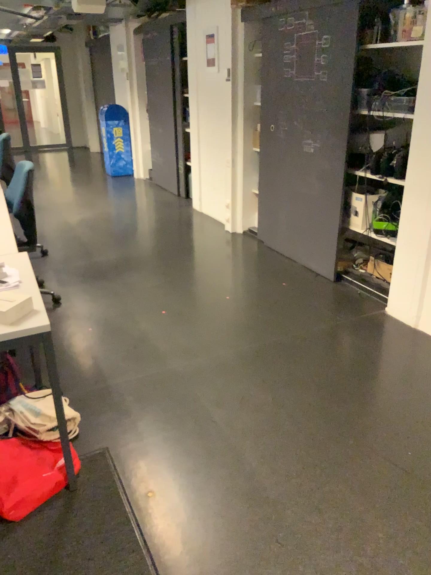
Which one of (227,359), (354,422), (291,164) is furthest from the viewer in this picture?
(291,164)

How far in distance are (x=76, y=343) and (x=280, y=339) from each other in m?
1.23

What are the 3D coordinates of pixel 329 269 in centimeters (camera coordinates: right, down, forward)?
(89, -9, 370)

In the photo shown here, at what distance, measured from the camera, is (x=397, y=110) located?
304cm

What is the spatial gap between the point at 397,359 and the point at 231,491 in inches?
51.8

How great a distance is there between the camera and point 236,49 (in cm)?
431

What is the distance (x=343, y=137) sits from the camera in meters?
3.30

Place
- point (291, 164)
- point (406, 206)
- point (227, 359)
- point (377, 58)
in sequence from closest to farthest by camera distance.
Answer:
1. point (227, 359)
2. point (406, 206)
3. point (377, 58)
4. point (291, 164)

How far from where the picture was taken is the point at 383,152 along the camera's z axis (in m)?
3.34

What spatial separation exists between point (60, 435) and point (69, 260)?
7.96ft

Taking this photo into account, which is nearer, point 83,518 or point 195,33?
point 83,518

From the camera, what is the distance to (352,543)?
5.35ft

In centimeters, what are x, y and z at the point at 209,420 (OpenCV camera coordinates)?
(-3, 64, 223)

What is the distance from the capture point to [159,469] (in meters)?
1.94

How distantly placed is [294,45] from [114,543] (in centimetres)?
340

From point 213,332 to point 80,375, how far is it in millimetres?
848

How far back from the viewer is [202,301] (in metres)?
3.43

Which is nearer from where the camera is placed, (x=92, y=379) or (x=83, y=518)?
(x=83, y=518)

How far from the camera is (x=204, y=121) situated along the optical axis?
16.3 feet

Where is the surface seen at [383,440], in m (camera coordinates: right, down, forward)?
(0.73, 0.69, 2.07)

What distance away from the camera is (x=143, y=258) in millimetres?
4242

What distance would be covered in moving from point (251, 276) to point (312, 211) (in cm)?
69
